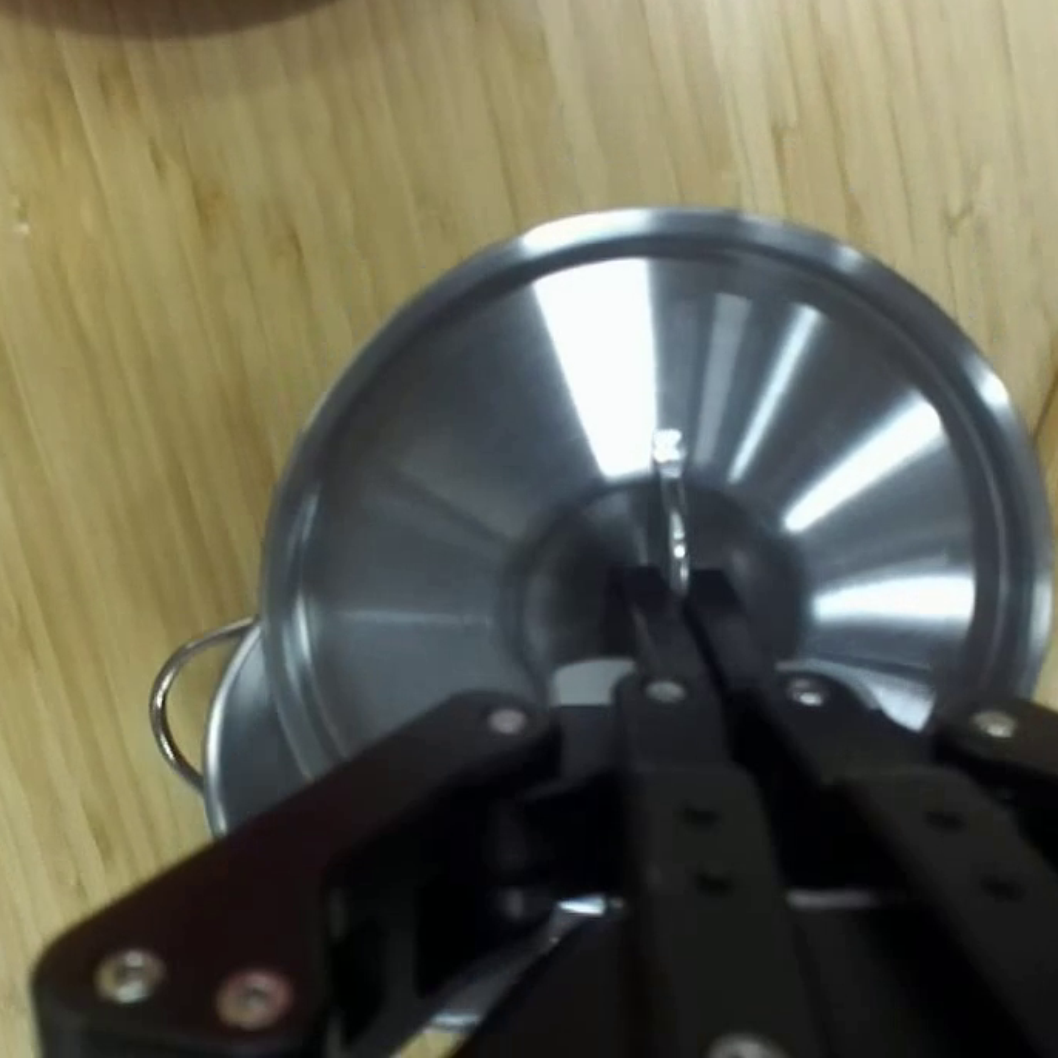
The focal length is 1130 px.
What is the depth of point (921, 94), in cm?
26.3
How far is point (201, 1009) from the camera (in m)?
0.08
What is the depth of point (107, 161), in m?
0.29
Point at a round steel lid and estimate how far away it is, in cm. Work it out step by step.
Location: (642, 327)
Edges: (273, 504), (1030, 448)
Size in the image = sqrt((1030 - 273)**2 + (504 - 448)**2) = 759 px
Real size ~ 11.3 cm
Depth = focal length * real size / size in the image = 1130 * 11.3 / 759 = 16.8 cm
